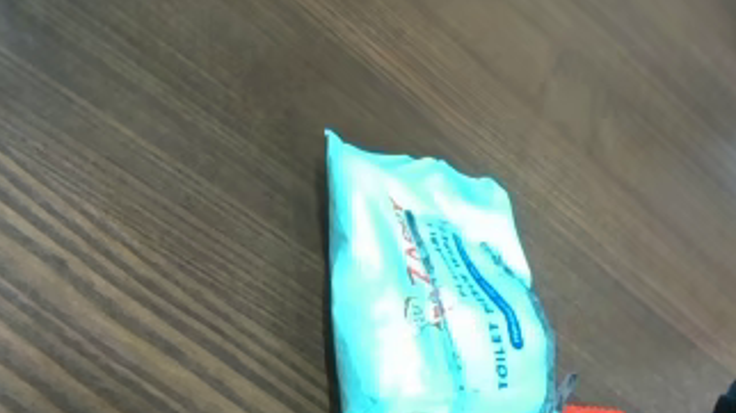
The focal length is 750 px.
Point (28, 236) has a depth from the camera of 19.2 centimeters.
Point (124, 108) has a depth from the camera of 22.2 centimeters.
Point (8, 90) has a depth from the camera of 20.2 centimeters.
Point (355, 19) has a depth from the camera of 29.9 centimeters.
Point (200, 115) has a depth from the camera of 23.8 centimeters.
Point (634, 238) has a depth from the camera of 35.3 centimeters.
